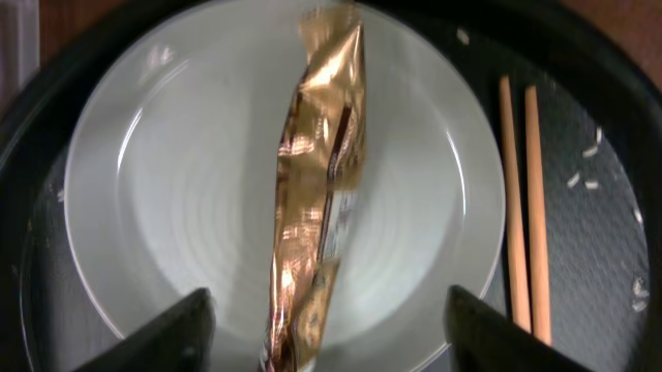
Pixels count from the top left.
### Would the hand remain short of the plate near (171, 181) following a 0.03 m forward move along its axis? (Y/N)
Y.

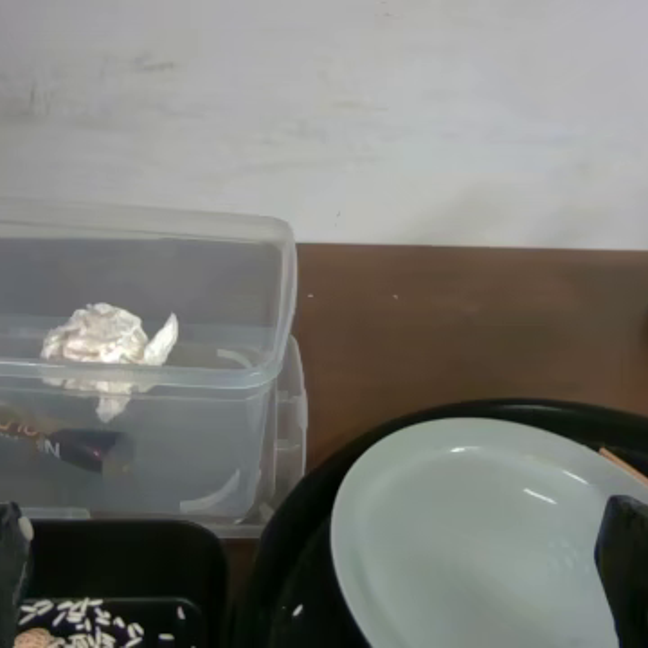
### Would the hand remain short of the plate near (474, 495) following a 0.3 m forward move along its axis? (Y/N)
N.

